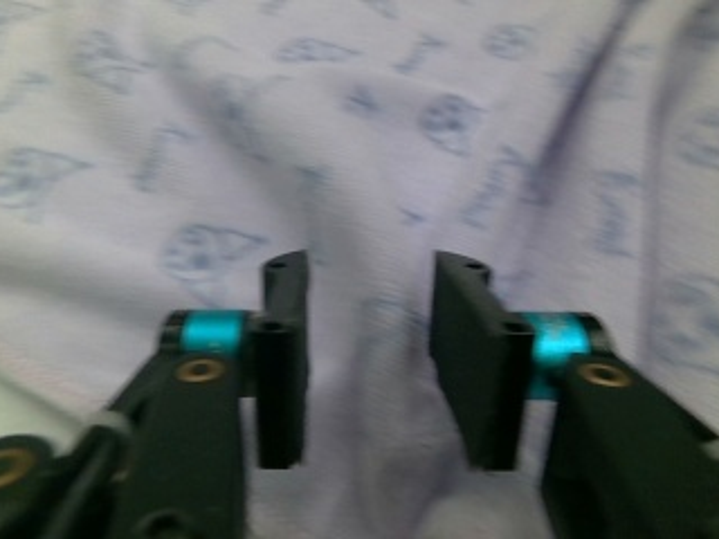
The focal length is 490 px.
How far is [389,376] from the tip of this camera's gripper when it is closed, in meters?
0.020

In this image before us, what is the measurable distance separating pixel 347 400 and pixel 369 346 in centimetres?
1.3

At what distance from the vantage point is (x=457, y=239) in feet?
0.437

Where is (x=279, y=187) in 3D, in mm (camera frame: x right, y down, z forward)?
(-22, -22, 131)

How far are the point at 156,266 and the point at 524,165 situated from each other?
110mm

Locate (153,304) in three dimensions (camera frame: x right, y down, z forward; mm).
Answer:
(-46, 8, 106)

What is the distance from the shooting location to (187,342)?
0.257ft

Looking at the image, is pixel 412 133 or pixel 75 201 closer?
pixel 75 201

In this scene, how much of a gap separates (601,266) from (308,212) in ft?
0.243

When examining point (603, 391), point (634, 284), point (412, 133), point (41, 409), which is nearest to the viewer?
point (603, 391)

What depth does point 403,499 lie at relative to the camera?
9.2 cm

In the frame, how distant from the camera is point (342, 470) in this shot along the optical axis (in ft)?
0.304

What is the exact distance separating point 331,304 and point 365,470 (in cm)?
3.8

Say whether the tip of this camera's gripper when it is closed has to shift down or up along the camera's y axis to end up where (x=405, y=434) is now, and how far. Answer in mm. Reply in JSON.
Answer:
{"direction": "down", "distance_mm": 24}

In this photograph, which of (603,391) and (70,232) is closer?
(603,391)

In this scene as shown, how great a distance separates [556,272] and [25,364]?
5.11 inches

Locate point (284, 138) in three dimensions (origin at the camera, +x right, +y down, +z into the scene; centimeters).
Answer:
(-2.1, -3.6, 13.4)

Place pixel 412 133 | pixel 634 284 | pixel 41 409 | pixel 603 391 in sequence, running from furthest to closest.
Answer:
1. pixel 412 133
2. pixel 634 284
3. pixel 41 409
4. pixel 603 391

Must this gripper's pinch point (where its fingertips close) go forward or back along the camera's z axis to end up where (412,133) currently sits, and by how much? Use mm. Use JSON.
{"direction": "forward", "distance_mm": 43}

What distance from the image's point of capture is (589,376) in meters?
0.073

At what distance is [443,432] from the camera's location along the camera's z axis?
0.319ft

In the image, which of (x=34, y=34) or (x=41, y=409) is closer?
(x=41, y=409)

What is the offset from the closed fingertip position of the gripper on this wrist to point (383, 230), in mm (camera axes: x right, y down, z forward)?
(4, -17, 7)

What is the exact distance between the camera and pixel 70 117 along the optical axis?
0.475 ft

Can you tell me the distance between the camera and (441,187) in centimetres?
14.6

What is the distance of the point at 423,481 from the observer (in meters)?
0.094
